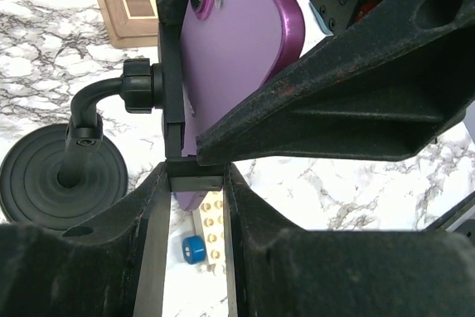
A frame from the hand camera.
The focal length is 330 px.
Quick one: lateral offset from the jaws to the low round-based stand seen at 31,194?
Left by 14.9 centimeters
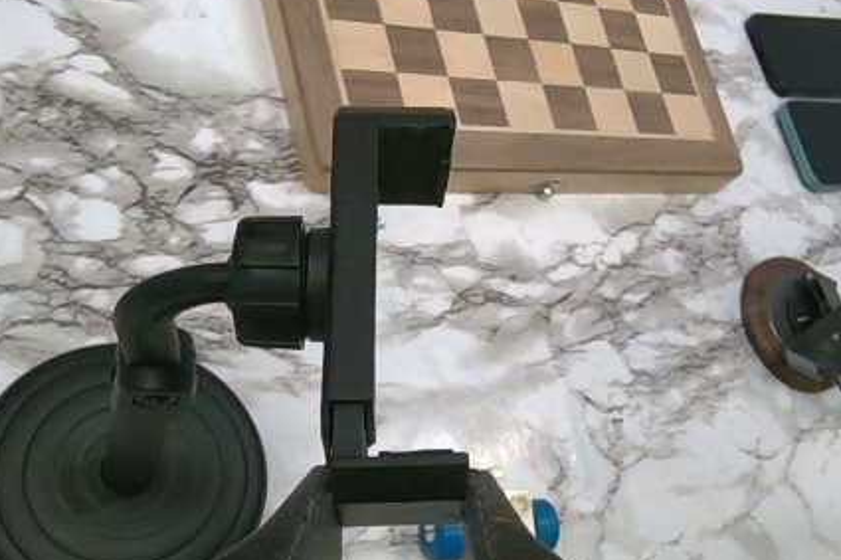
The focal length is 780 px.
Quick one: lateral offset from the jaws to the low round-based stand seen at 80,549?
Left by 12.6 centimeters
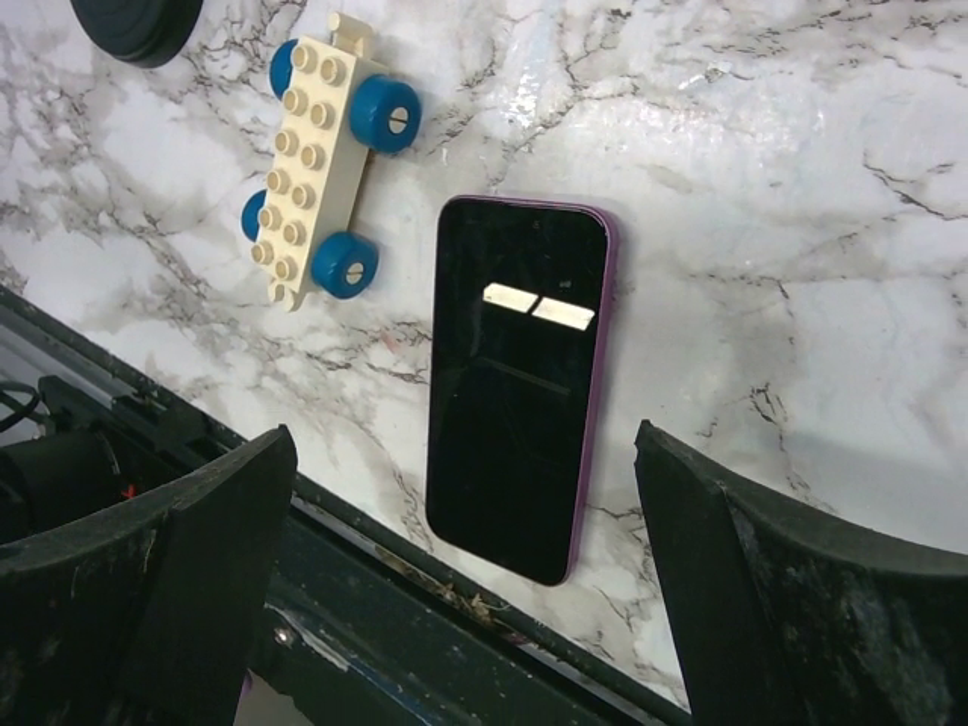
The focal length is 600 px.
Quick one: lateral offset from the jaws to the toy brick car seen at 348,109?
Left by 4.5 centimeters
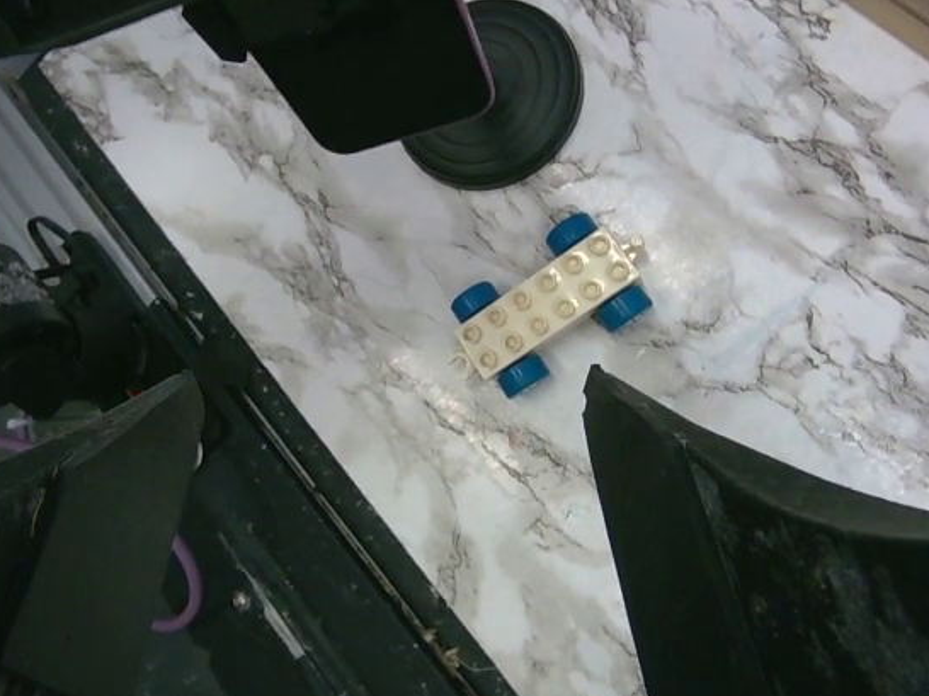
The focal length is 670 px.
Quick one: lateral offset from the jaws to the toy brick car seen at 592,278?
Right by 9.5 centimeters
